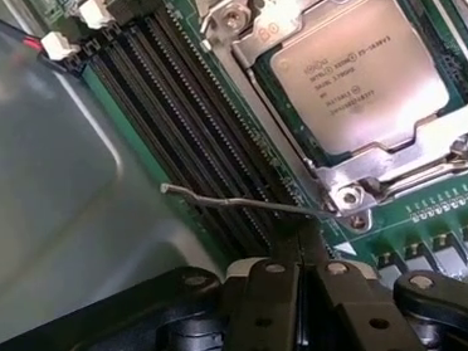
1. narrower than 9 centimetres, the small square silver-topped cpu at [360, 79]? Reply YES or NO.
YES.
